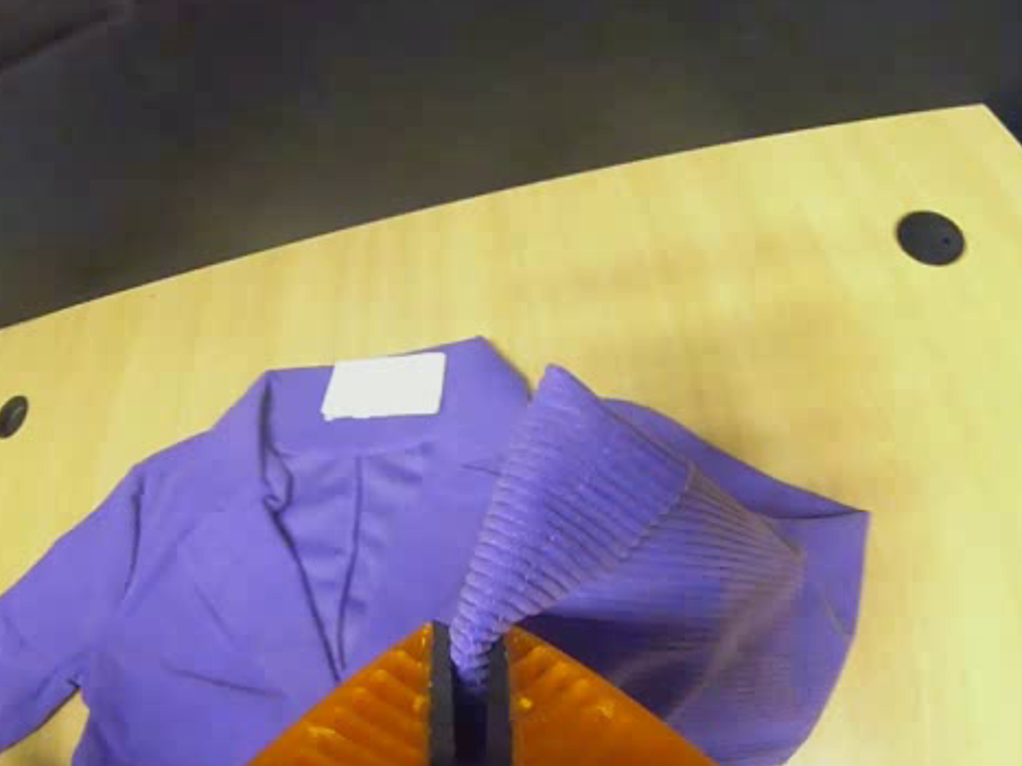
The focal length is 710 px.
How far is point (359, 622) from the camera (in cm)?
38.9
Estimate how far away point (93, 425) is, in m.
0.580
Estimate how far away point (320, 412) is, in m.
0.498
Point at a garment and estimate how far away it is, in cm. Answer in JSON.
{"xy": [270, 552], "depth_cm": 43.3}
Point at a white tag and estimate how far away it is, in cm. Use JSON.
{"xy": [386, 388], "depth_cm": 49.3}
